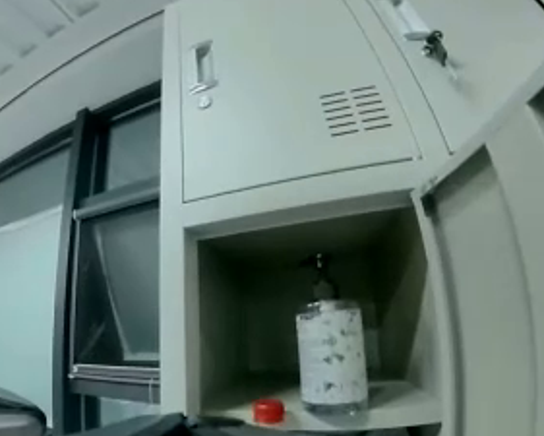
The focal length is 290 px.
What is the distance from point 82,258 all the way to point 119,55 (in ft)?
3.46

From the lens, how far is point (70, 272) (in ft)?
3.66

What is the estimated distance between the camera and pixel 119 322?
1212 mm

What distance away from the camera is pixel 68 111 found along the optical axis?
1484mm

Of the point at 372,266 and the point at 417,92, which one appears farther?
the point at 372,266

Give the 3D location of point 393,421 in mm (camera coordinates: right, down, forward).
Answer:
(139, 200, 263)

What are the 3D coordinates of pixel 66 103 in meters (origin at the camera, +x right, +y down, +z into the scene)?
(-1.154, -0.739, 1.433)

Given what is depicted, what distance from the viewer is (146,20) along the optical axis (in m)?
1.24

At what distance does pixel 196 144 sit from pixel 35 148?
77.85 inches

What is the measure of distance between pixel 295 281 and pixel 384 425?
0.40m

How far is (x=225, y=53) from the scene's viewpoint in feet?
1.33

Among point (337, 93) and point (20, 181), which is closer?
point (337, 93)

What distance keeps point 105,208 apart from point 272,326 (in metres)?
1.02

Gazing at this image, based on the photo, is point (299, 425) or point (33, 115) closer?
point (299, 425)

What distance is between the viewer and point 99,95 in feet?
4.81

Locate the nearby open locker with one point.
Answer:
(242, 312)

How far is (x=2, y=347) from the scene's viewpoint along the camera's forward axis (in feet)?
3.54

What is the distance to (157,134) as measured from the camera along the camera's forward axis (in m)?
1.52
